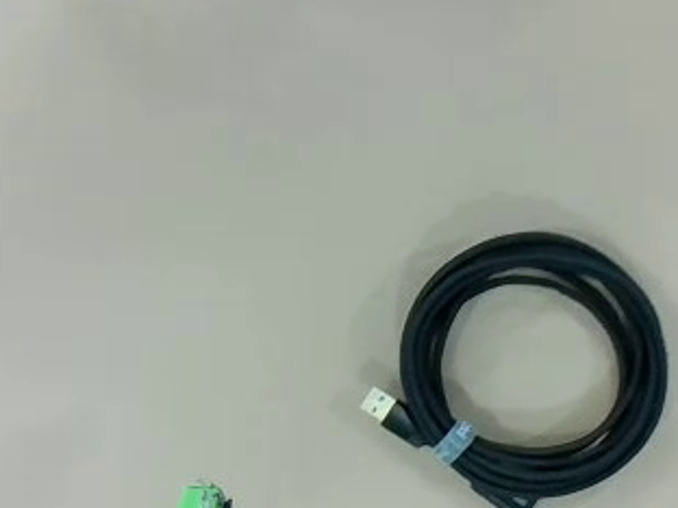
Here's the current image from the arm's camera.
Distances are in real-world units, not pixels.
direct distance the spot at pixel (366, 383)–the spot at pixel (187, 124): 16 cm.
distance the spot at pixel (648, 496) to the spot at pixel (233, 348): 22 cm.
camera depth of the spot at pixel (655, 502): 35 cm.
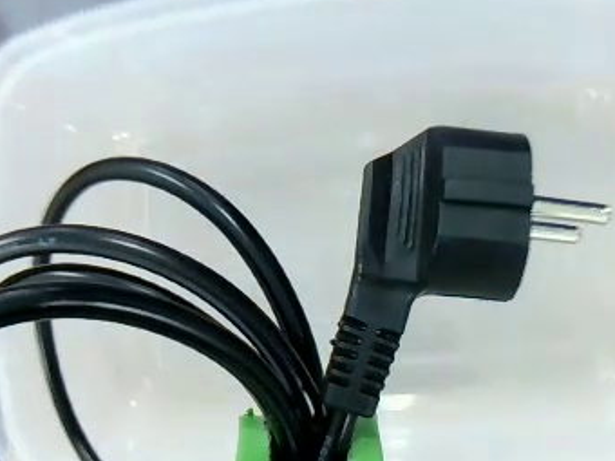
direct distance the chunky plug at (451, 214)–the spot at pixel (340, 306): 23 cm.
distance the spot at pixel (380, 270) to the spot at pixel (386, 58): 21 cm.
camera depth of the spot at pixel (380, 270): 12 cm.
